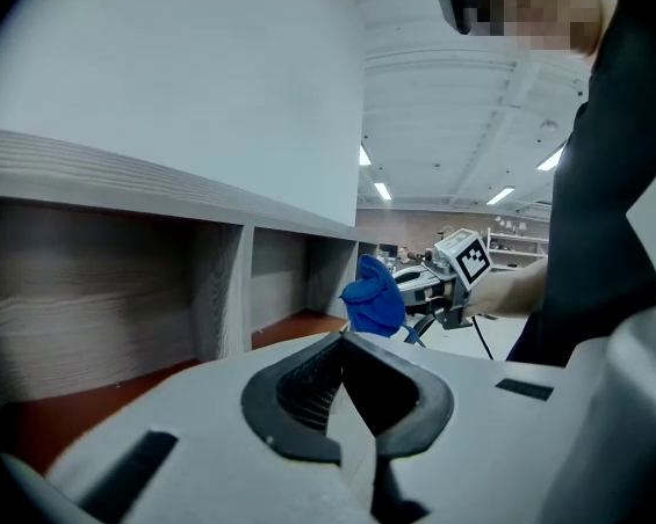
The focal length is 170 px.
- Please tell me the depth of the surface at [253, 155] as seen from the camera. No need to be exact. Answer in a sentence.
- The depth is 271 mm.
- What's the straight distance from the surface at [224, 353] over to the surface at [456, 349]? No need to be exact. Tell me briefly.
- Approximately 2618 mm.
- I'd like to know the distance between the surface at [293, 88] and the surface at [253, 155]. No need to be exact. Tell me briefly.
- 227 mm
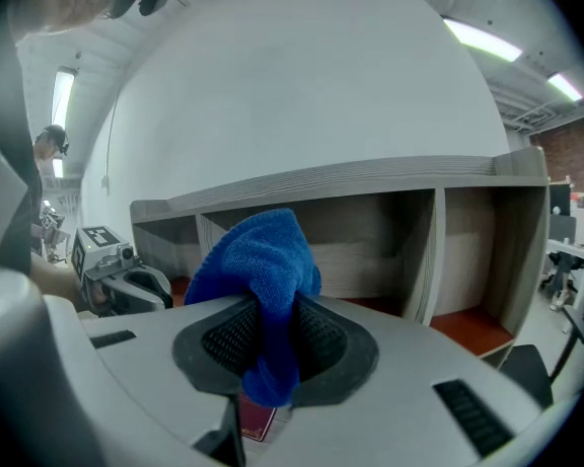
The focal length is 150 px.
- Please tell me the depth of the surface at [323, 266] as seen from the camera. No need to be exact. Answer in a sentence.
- The depth is 318 mm.
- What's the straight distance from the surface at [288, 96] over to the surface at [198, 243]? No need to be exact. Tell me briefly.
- Approximately 460 mm.
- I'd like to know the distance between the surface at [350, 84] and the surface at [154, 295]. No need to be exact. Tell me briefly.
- 503 mm
